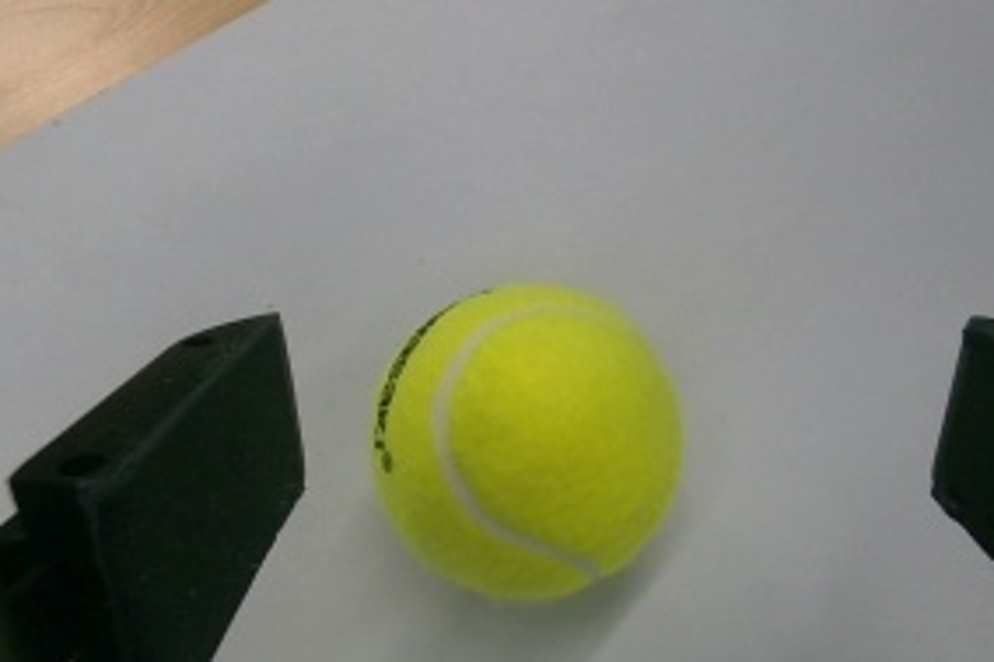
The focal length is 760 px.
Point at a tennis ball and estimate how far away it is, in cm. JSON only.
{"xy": [530, 439], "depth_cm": 13.5}
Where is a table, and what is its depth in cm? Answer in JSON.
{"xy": [880, 211], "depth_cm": 24.5}
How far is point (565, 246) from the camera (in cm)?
22.5
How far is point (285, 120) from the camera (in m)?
0.234
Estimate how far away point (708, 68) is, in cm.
26.1
